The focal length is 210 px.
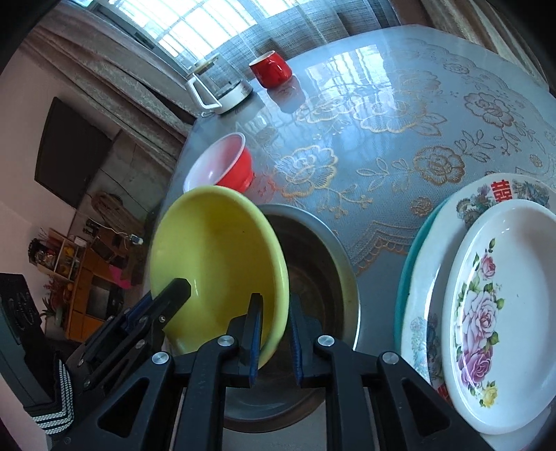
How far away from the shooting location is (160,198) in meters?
1.472

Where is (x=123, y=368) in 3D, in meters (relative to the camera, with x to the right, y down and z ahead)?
(-0.078, 0.066, 0.075)

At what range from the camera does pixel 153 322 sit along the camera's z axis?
11.1 cm

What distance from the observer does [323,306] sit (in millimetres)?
162

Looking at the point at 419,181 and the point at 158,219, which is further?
the point at 158,219

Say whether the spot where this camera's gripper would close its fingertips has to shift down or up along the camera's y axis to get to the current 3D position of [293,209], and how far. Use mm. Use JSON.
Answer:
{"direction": "up", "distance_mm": 60}

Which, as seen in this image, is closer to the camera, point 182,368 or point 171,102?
point 182,368

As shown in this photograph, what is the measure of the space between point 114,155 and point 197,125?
971mm

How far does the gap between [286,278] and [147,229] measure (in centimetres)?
176.2

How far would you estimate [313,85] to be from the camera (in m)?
0.344

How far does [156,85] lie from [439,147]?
104.4 cm

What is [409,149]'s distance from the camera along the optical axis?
176 mm

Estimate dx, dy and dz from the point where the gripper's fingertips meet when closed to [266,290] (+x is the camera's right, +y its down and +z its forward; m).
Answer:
(-0.006, -0.006, 0.001)

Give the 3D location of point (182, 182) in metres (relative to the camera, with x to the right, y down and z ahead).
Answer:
(-0.206, -0.136, 0.441)

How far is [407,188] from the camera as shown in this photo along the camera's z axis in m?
0.163

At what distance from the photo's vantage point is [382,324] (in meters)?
0.132

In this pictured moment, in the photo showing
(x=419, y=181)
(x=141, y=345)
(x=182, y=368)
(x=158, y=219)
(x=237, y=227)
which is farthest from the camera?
(x=158, y=219)

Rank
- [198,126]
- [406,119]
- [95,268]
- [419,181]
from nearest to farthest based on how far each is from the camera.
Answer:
[419,181] → [406,119] → [198,126] → [95,268]

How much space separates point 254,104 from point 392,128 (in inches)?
14.65

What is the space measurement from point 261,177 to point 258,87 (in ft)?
1.385

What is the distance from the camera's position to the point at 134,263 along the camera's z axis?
4.683 feet

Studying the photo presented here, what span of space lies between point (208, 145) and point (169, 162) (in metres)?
0.841

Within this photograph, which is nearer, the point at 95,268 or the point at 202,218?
the point at 202,218

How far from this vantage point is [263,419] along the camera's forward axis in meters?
0.095

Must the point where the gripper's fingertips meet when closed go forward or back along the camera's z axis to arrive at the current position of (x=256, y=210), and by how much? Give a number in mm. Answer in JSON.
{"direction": "back", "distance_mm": 31}

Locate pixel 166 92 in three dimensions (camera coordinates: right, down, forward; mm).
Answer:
(-484, -676, 696)

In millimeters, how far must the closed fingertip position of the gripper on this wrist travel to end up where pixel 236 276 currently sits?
34
